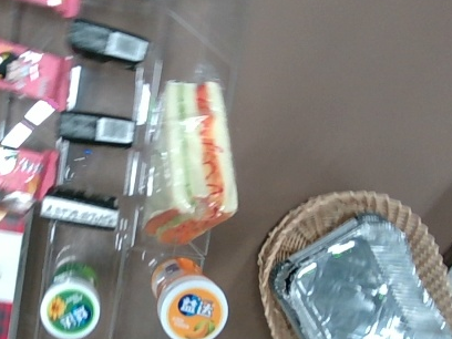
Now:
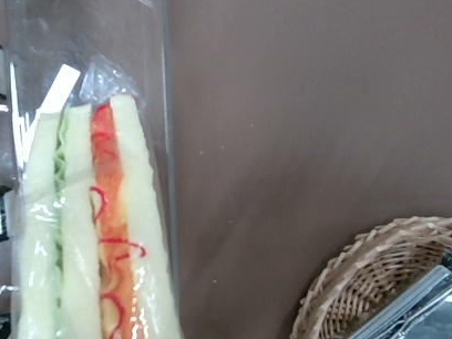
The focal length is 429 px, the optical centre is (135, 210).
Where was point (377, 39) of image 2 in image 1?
[344, 80]
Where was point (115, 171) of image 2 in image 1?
[209, 116]
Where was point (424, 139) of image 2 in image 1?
[360, 148]
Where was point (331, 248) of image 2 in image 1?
[293, 204]
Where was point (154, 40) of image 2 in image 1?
[210, 52]
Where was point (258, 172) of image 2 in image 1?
[258, 148]
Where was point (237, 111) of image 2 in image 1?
[252, 107]
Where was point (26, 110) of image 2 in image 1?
[155, 79]
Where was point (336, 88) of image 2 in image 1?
[314, 105]
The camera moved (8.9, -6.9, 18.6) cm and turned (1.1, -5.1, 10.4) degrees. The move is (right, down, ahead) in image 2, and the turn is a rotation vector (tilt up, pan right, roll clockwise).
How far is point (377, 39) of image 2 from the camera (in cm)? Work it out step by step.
In image 1: (344, 80)
Lens distortion: small
Without the rotation = (344, 80) rotated by (-1.1, 5.1, -10.4) degrees = (364, 43)
Disparity in x = 364 - 377 = -13 px
Pixels from centre = 364 - 135 = 229 px
Depth = (focal length · move right - pixels from centre · move ahead) / disparity = (429 · 8.9 - 229 · 18.6) / (-13) = (3818.1 - 4259.4) / (-13) = -441.3 / (-13) = 33.9 cm
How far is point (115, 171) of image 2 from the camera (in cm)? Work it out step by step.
In image 1: (209, 116)
Lens distortion: small
Without the rotation = (209, 116) rotated by (-1.1, 5.1, -10.4) degrees = (231, 108)
Disparity in x = 231 - 115 = 116 px
Pixels from centre = 231 - 135 = 96 px
Depth = (focal length · move right - pixels from centre · move ahead) / disparity = (429 · 8.9 - 96 · 18.6) / 116 = (3818.1 - 1785.6) / 116 = 2032.5 / 116 = 17.5 cm
